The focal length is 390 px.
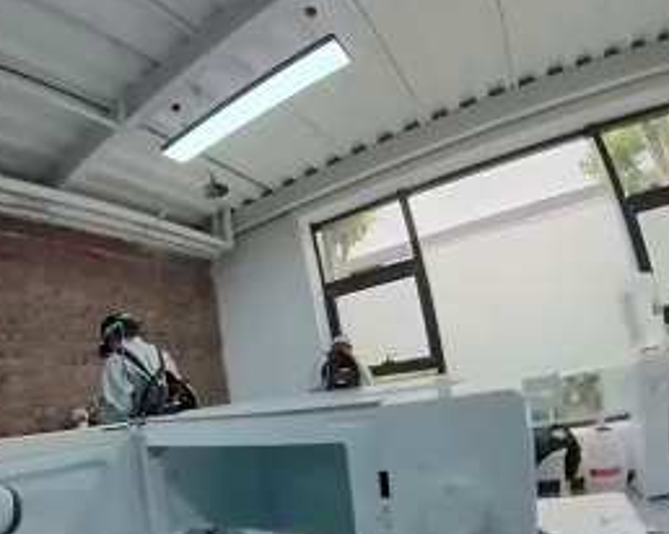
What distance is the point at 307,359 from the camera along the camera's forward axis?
3.125 meters

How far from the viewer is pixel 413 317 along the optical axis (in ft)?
9.855

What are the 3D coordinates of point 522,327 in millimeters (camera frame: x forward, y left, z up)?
(2710, -1304, -380)

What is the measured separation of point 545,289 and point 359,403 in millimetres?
2798

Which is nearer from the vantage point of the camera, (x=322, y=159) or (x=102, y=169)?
(x=102, y=169)

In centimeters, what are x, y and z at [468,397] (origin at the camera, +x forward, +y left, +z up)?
(22.5, -8.0, -7.3)

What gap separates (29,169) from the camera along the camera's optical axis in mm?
2085

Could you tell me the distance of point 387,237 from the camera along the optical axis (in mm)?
3207

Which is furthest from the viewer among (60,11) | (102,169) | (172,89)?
(102,169)

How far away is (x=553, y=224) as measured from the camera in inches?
107.80

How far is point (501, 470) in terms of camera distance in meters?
0.211

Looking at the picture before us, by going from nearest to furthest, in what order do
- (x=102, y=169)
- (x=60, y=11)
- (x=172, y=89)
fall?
(x=60, y=11) → (x=172, y=89) → (x=102, y=169)

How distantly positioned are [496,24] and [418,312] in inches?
75.31

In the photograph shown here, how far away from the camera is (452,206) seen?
305.3 centimetres

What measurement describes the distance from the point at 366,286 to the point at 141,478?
9.456 feet

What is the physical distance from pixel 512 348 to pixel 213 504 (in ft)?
8.799

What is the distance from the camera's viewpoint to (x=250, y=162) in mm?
2869

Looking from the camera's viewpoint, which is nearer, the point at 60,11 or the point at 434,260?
the point at 60,11

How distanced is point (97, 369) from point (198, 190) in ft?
5.330

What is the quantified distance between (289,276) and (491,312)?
1.588 metres

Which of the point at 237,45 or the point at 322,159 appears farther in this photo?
the point at 322,159

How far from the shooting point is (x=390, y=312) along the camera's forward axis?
3087 mm

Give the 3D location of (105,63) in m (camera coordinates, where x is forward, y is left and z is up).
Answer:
(1.638, 1.046, 1.061)
